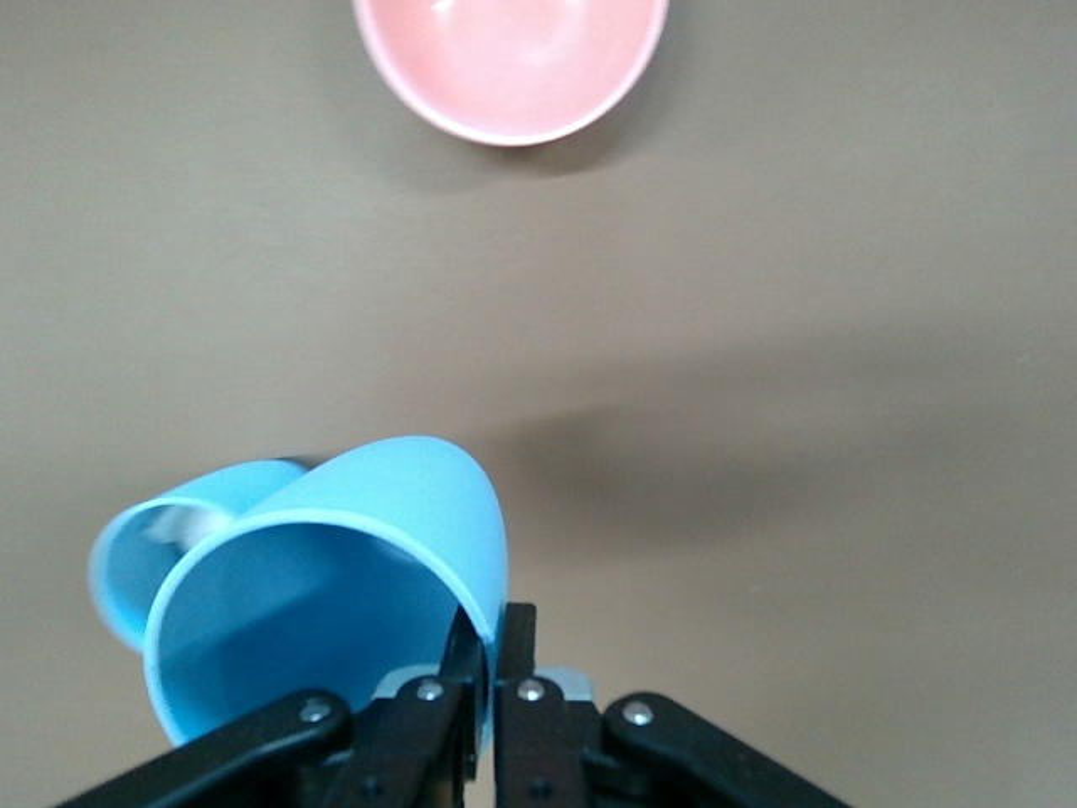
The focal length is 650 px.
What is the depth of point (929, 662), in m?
0.407
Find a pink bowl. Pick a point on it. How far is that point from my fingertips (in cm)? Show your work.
Where the fingertips would meet: pixel (499, 643), depth ≈ 16.4 cm
Pink bowl: pixel (498, 71), depth ≈ 32.6 cm
Ahead = object depth - fingertip depth = 32.6 - 16.4 = 16.2 cm
Right of the fingertips ≈ -1.1 cm
Down from the fingertips ≈ -22.8 cm
Total distance = √(ahead² + right² + down²) = √(16.2² + (-1.1)² + (-22.8)²) = 28.0 cm
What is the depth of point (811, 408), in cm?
37.4
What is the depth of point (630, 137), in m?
0.344
